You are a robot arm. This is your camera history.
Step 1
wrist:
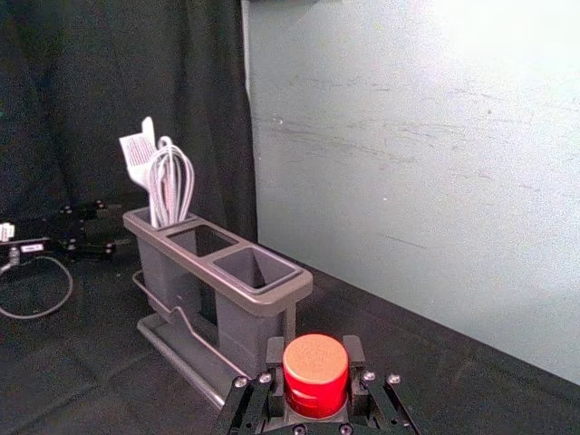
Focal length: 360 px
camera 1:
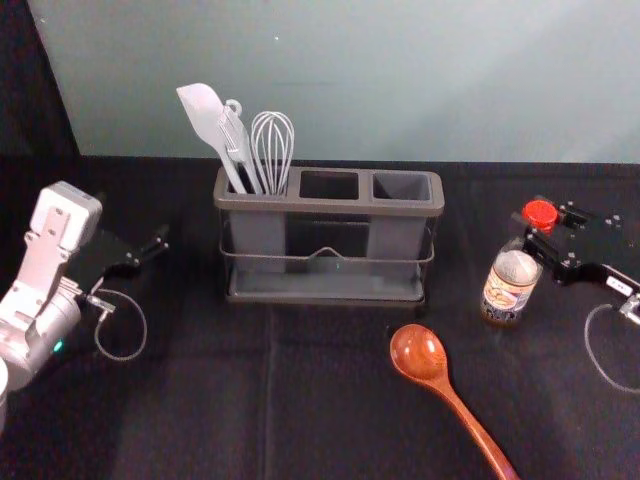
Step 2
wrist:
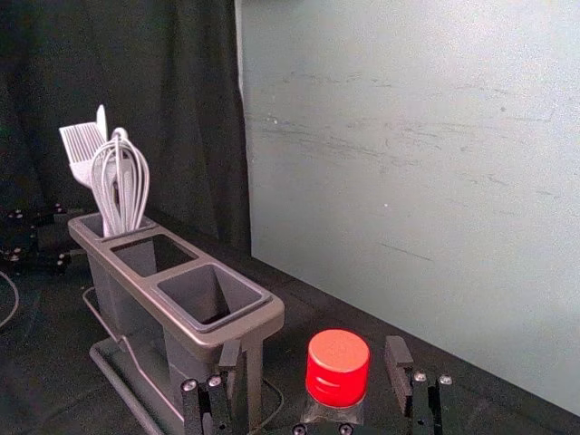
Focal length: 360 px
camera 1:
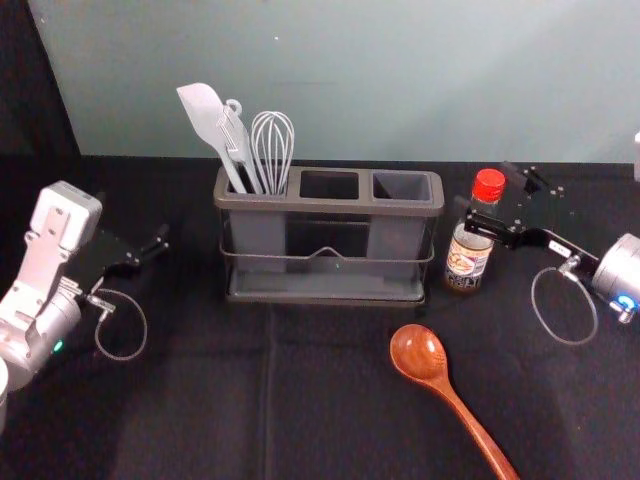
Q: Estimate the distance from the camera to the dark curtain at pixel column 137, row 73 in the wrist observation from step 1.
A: 33.9 inches
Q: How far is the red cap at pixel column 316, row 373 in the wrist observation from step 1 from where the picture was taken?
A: 5.0 inches
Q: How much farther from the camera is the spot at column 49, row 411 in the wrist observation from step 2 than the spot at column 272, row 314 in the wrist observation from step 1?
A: 2.8 inches
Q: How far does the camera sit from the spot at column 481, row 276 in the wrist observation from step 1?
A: 28.6 inches
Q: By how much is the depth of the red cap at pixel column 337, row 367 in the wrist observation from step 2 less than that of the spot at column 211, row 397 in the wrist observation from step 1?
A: 7.6 inches
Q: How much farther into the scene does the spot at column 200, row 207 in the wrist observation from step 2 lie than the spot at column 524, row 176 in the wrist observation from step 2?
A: 18.2 inches
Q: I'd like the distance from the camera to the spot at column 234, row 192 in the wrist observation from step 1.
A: 42.4 inches
